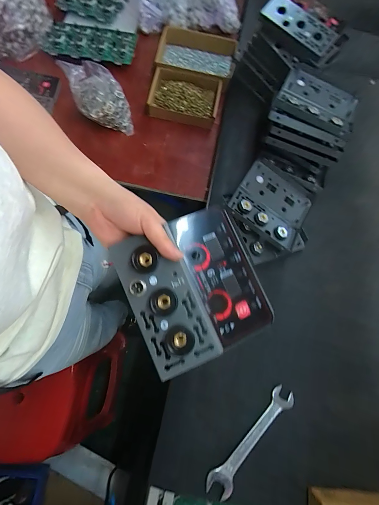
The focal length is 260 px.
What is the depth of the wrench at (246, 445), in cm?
42.5
